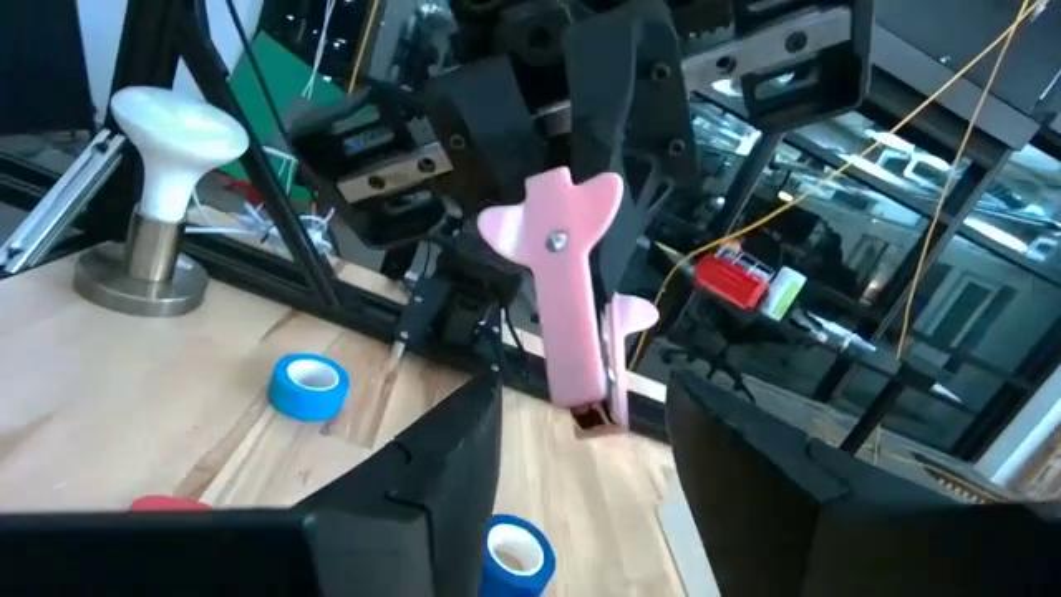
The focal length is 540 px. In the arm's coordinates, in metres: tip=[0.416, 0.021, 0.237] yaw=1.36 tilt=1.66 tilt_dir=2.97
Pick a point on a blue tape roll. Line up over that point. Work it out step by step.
Blue tape roll: pixel (310, 380)
Spot straight below the gripper: (595, 390)
Offset right in the image ≈ -0.132 m
Offset up in the image ≈ 0.304 m
Image right, in the arm's axes = (cos(yaw), sin(yaw)) = (cos(1.36), sin(1.36)) = (0.209, 0.978)
Image up, in the arm's axes = (-sin(yaw), cos(yaw)) = (-0.978, 0.209)
Move = offset right × image right + offset up × image up = -0.132 × (0.209, 0.978) + 0.304 × (-0.978, 0.209) = (-0.325, -0.066) m
Goal = tip + move = (0.416, 0.021) + (-0.325, -0.066) = (0.091, -0.045) m
Distance to move = √((-0.325)² + (-0.066)²) = 0.332 m
Lined up before the move (within 0.02 m)? 0.332 ≥ 0.02, so no
